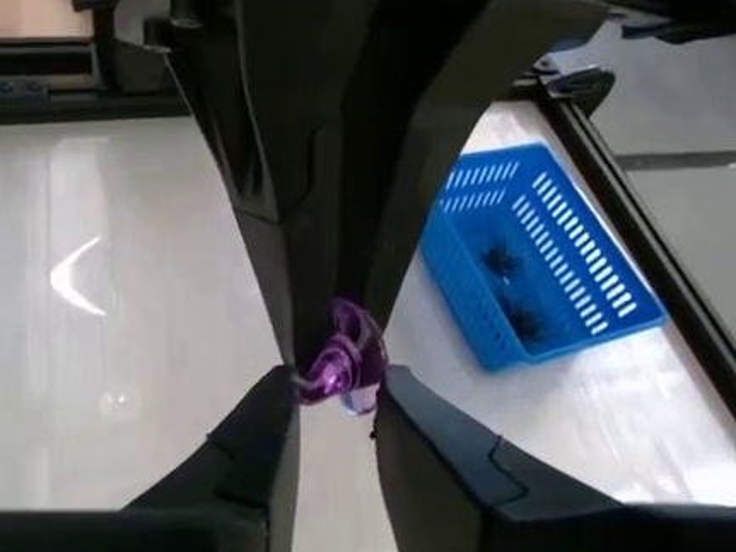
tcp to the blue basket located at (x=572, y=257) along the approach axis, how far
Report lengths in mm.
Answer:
284
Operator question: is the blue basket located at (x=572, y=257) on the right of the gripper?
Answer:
yep
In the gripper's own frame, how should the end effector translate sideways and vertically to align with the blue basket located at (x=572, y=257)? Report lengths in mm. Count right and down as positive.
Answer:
(184, 49)
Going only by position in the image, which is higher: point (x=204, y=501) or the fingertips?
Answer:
the fingertips
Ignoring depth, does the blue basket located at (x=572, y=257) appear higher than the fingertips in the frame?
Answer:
yep
